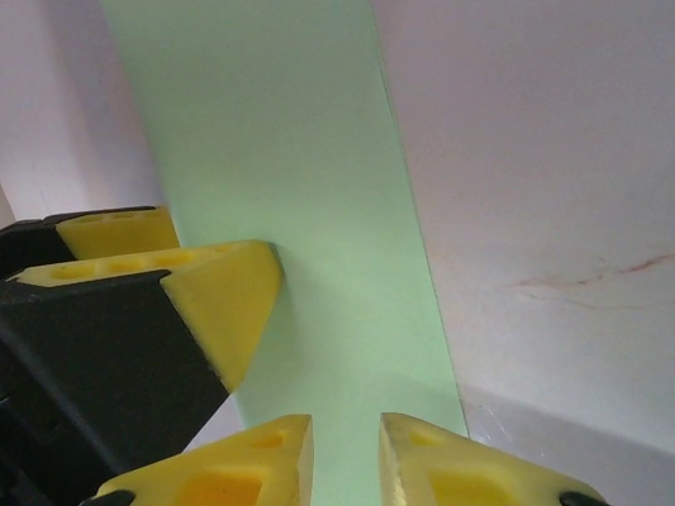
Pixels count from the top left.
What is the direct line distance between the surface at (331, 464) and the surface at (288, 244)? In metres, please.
0.087m
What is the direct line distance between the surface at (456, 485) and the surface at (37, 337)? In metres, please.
0.090m
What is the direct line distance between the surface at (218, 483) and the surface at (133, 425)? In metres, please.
0.057m
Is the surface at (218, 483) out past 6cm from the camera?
Yes
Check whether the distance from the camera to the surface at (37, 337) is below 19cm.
Yes
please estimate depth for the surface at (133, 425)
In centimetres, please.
11.9cm
